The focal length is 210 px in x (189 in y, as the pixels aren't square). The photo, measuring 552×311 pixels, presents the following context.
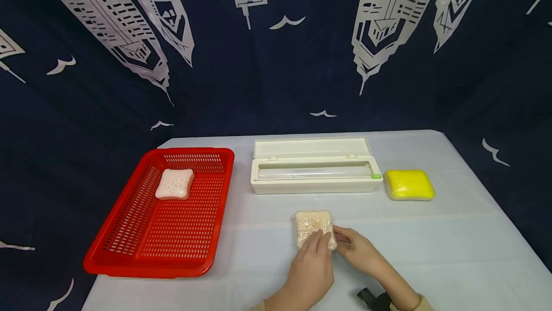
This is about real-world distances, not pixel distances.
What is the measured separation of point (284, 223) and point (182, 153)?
0.372m

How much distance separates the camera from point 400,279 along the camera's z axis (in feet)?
1.148

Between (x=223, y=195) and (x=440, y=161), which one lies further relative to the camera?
(x=440, y=161)

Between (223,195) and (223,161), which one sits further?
(223,161)

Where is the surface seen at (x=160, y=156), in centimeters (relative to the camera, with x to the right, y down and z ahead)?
(-32.6, 0.0, 61.0)

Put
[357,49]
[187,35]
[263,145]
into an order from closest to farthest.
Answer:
[187,35] → [357,49] → [263,145]

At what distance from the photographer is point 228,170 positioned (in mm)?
552

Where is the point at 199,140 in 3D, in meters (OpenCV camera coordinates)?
(-0.285, -0.068, 0.822)

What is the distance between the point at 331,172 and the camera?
1.845 feet

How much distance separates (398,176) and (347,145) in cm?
15.8

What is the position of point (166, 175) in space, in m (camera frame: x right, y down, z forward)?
(-0.311, 0.065, 0.612)

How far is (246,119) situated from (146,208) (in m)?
0.409

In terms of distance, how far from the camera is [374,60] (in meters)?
0.515

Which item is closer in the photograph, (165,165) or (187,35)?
(187,35)

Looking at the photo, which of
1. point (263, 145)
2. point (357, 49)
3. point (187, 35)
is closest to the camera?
point (187, 35)

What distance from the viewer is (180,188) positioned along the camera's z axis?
58.4 centimetres

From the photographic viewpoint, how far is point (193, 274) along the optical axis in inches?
15.47

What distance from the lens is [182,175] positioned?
0.609m

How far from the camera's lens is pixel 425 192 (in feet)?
1.735

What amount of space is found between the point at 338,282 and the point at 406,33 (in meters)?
0.624

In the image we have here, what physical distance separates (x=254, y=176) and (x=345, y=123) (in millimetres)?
381

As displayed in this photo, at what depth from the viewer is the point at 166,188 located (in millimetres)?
583

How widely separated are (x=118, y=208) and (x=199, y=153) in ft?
0.797
